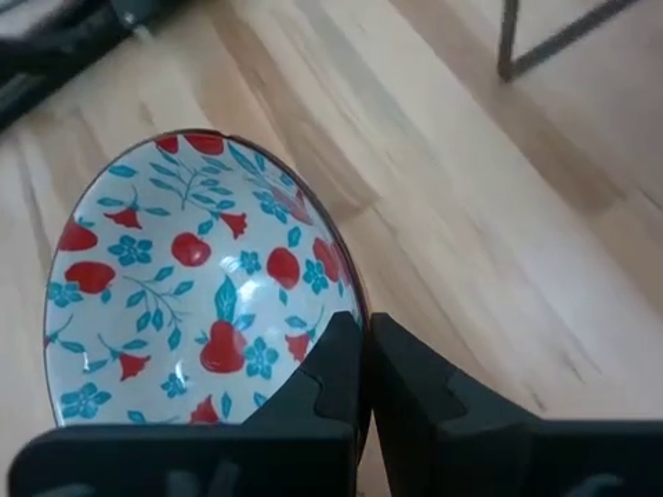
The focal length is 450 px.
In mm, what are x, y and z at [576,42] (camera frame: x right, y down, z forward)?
(164, -138, 303)

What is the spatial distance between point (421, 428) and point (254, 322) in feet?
0.357

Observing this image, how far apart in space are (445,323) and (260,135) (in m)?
0.200

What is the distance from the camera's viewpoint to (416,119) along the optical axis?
1.050 ft

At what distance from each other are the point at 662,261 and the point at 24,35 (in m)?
0.530

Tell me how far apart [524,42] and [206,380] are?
301mm

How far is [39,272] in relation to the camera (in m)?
0.378

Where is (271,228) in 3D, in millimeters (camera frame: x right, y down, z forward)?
(-20, -7, 150)

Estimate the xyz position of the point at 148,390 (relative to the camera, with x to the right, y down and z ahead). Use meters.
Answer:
(-0.068, 0.052, 0.163)

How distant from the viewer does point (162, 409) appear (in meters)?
0.162

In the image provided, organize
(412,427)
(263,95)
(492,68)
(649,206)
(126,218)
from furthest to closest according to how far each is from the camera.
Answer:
(263,95) → (492,68) → (649,206) → (126,218) → (412,427)

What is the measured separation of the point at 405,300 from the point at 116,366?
179 mm

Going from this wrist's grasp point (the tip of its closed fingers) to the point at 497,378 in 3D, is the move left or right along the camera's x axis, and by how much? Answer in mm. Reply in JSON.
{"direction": "right", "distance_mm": 89}

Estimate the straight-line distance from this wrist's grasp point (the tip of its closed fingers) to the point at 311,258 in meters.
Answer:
0.043

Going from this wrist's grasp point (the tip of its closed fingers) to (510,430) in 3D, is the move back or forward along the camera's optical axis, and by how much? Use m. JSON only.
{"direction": "back", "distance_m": 0.068}

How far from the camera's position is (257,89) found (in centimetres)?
36.7

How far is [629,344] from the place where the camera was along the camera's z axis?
24.9 centimetres

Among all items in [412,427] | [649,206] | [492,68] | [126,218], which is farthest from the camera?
[492,68]

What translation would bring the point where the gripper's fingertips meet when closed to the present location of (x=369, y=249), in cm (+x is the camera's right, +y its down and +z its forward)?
(1.8, -1.9, 19.5)

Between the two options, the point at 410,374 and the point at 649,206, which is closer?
the point at 410,374

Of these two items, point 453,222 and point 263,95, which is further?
point 263,95

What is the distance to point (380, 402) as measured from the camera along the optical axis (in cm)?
8.8

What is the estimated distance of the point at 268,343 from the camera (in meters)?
0.163

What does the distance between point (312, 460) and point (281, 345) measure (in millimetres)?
126

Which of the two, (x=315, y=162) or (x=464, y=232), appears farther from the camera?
(x=315, y=162)

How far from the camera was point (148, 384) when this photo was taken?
0.536ft

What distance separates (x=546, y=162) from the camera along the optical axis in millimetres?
287
